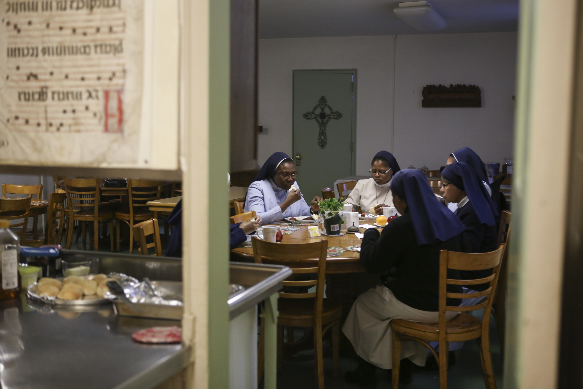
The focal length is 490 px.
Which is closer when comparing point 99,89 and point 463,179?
point 99,89

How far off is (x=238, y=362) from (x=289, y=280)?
1.39 meters

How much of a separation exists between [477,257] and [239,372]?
136 cm

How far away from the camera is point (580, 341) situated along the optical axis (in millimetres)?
792

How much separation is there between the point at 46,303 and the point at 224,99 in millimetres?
838

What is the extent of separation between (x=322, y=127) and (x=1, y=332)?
755cm

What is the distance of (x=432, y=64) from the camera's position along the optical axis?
26.3ft

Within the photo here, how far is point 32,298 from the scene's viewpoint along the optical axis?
148 cm

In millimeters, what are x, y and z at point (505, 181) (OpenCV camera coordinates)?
(2756, -168, 6340)

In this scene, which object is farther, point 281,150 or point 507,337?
point 281,150

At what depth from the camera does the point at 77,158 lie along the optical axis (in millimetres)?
1062

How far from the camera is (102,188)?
6.20m

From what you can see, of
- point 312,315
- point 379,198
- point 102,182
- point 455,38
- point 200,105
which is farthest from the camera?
point 455,38

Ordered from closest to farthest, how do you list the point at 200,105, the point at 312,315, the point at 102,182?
1. the point at 200,105
2. the point at 312,315
3. the point at 102,182

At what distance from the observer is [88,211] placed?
20.4ft

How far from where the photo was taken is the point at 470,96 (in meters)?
7.76

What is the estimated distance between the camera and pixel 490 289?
257 centimetres

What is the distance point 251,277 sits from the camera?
1631 millimetres

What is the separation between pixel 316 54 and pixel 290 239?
5974mm

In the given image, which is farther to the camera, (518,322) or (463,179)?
(463,179)

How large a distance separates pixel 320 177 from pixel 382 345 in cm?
591

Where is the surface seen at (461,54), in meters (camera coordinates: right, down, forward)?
(2.72, -2.25, 7.89)

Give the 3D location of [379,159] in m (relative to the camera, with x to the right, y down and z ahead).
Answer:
(0.78, -0.31, 4.39)
